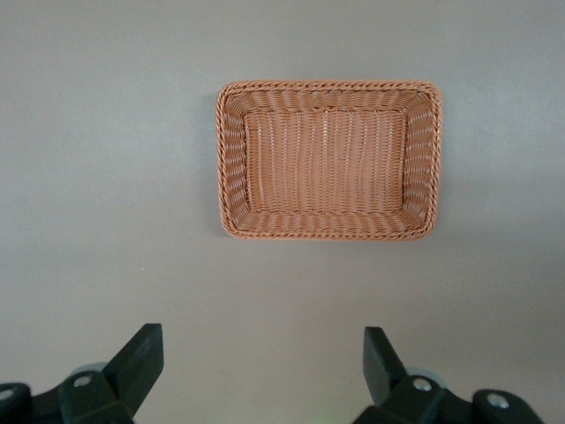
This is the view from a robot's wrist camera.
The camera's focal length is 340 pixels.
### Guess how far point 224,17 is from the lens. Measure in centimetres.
55.9 cm

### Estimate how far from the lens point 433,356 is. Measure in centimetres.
64.9 cm

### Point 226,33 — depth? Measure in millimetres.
563 mm

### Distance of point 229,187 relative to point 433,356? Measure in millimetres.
497 mm

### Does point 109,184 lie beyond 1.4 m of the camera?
no

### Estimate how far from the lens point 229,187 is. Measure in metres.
0.555 m

